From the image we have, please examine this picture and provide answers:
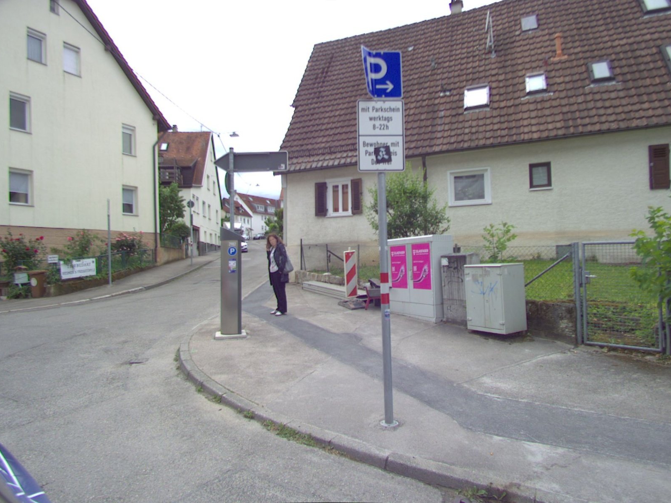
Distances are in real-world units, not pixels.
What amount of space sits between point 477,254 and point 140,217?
19503 millimetres

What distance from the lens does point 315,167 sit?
1397 cm

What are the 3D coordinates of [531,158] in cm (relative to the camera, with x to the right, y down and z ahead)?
(556, -257, 1189)

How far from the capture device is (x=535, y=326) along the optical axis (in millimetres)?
6421

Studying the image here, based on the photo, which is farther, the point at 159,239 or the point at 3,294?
the point at 159,239

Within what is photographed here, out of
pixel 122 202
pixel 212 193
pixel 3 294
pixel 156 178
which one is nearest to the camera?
pixel 3 294

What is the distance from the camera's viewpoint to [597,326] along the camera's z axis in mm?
6570

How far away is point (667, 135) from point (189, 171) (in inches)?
1413

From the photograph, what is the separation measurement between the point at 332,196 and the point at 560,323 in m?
9.28

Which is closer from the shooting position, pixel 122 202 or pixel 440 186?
pixel 440 186

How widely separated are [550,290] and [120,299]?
12554mm

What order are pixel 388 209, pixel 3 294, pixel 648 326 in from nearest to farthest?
1. pixel 648 326
2. pixel 388 209
3. pixel 3 294

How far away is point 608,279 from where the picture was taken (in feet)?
28.8

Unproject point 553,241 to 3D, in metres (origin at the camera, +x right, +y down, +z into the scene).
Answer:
(5.98, -0.27, 11.48)

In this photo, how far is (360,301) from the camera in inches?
384

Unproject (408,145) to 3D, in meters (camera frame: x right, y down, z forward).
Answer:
(0.66, -0.92, 3.74)

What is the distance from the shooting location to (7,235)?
16638mm

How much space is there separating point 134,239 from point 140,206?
1.74 meters

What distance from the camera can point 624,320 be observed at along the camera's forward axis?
21.8ft

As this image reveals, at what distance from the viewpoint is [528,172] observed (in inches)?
468

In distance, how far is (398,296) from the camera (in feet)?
27.5

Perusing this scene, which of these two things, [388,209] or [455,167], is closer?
[388,209]

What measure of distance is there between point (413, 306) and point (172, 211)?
955 inches
